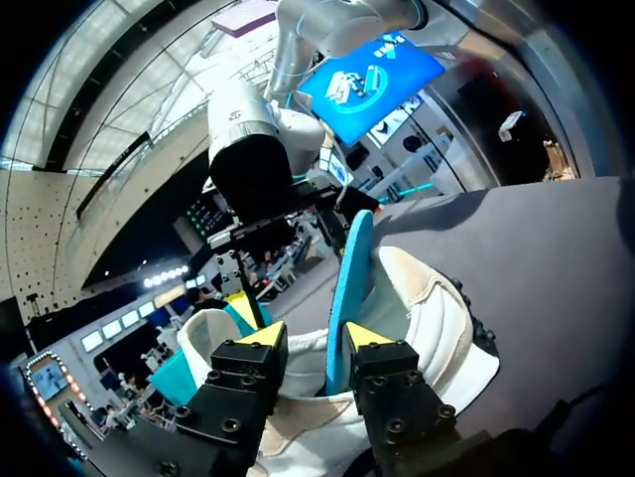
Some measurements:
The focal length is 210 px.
Operator: Estimate, in the real 3D scene, the distance from the surface at (167,274) to the blue insole @ (352,267).
Robot: About 641.4 centimeters
Operator: Estimate, in the real 3D scene, the distance from the surface at (426,260) to the surface at (298,194).
Robot: About 23.6 centimeters
Operator: Estimate, in the real 3D scene, the distance from the surface at (296,163) to the surface at (443,284).
Robot: About 31.3 centimeters
Operator: Estimate, in the real 3D scene, the distance from the surface at (431,249) to the surface at (340,90).
Robot: About 147.2 centimeters
Operator: Which is nearer to us in this shot, the blue insole @ (352,267) or the surface at (431,249)?
Robot: The blue insole @ (352,267)
Operator: what is distance of the surface at (443,284) to the camera
Robot: About 10.3 centimeters
